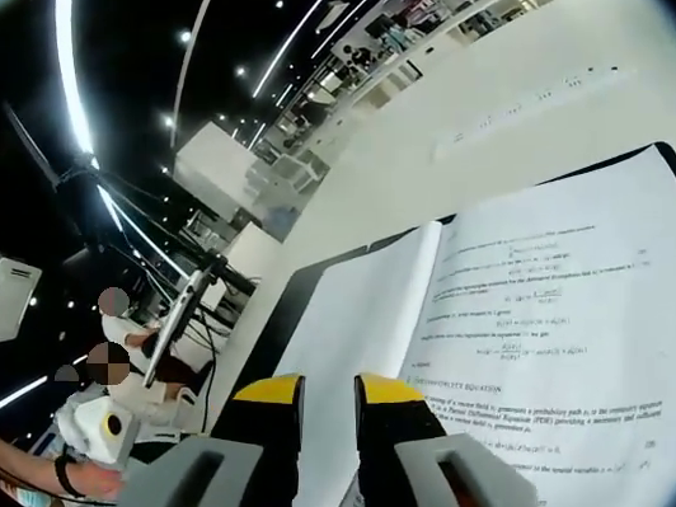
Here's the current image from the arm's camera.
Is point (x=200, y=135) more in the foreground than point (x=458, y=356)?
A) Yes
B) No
B) No
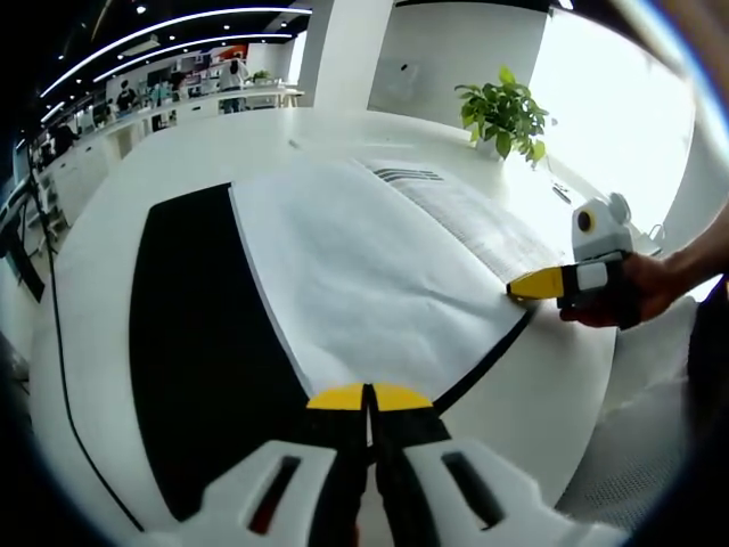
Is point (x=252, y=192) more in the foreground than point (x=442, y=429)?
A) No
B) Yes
A) No
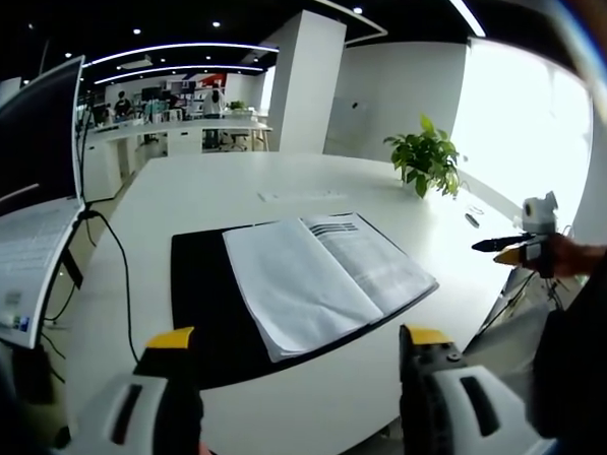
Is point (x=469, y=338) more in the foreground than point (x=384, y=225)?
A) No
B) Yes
B) Yes
